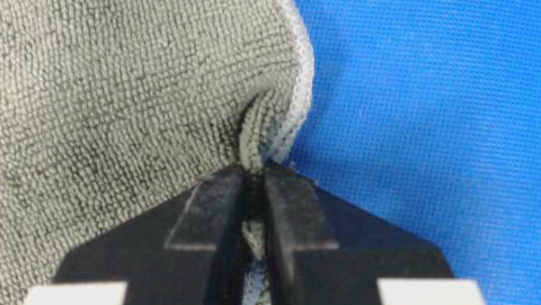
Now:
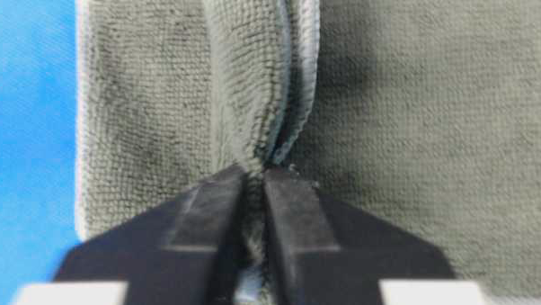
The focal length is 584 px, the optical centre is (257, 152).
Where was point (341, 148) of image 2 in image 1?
out of view
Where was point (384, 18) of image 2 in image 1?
out of view
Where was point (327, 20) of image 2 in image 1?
out of view
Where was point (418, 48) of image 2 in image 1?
out of view
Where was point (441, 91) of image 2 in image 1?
out of view
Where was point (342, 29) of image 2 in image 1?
out of view
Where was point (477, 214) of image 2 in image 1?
out of view
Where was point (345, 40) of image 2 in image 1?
out of view
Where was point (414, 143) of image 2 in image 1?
out of view
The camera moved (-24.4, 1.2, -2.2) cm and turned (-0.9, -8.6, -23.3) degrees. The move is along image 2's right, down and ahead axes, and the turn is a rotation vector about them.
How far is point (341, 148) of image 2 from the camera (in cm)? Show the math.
Same point in image 1: out of view, so can't triangulate
Depth by eye ≈ 17.8 cm
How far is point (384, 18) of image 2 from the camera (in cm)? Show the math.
Same point in image 1: out of view, so can't triangulate
Depth by eye ≈ 18.1 cm
